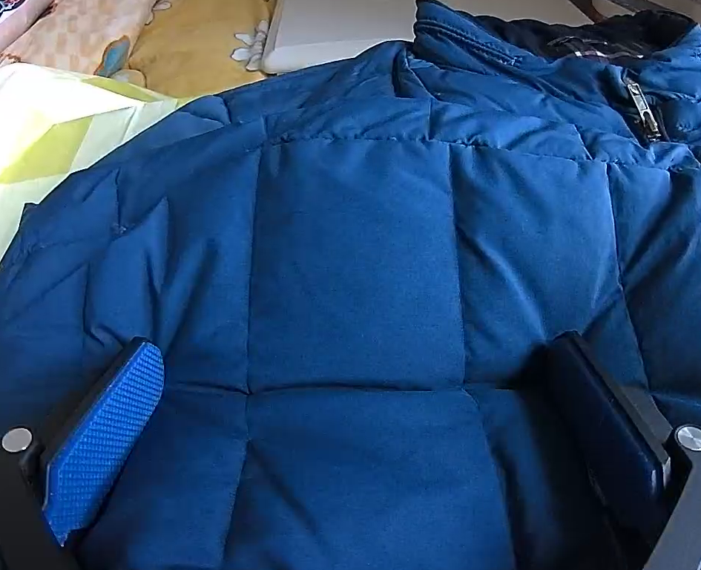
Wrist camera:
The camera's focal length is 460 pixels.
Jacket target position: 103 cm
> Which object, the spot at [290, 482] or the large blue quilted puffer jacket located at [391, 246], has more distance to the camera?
the large blue quilted puffer jacket located at [391, 246]
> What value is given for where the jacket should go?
The jacket's target position is given as 103 cm.
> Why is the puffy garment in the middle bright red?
It isn't red; the puffy garment is blue.
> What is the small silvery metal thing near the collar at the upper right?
It's a zipper pull.
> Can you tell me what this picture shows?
A blue quilted jacket lies spread out on patterned fabric, with the two blue-padded fingers of a gripper reaching in from the lower corners.
